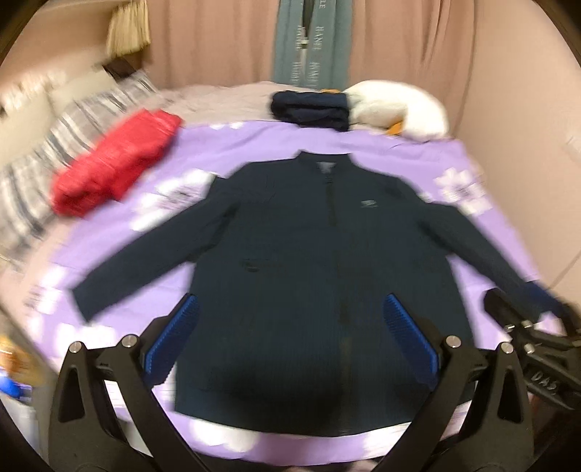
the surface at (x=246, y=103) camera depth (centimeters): 95.7
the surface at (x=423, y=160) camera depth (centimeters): 72.2
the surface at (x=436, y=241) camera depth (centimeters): 43.8
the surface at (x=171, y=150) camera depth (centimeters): 73.0
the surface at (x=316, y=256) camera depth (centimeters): 40.7
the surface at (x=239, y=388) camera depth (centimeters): 23.7
